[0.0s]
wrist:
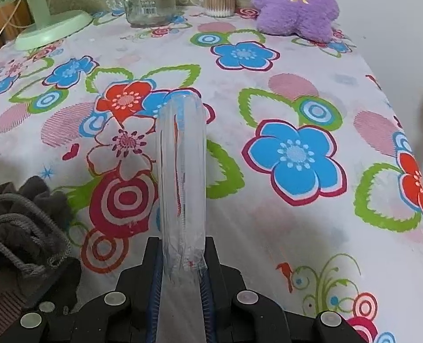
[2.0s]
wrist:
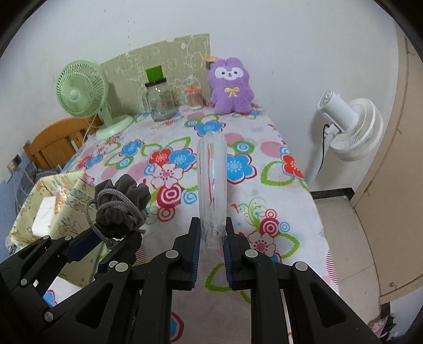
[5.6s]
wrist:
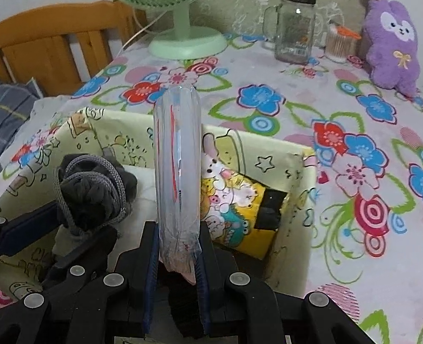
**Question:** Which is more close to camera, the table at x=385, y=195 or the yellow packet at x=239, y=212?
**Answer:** It looks like the yellow packet is nearer.

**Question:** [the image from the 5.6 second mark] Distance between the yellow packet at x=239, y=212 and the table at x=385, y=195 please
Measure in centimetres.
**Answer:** My estimate is 21.1 centimeters.

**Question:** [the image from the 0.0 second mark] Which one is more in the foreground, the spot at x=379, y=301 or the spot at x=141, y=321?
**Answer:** The spot at x=141, y=321, by the look of it.

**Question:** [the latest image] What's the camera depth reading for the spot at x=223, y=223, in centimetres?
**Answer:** It's roughly 17.2 centimeters from the lens.

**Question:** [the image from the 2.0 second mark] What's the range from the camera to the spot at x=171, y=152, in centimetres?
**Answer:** The camera is 36.2 centimeters from the spot at x=171, y=152.

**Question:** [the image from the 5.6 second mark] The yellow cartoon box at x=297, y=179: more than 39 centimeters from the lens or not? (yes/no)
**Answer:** No

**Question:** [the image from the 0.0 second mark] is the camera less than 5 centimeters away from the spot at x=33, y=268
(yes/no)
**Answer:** No

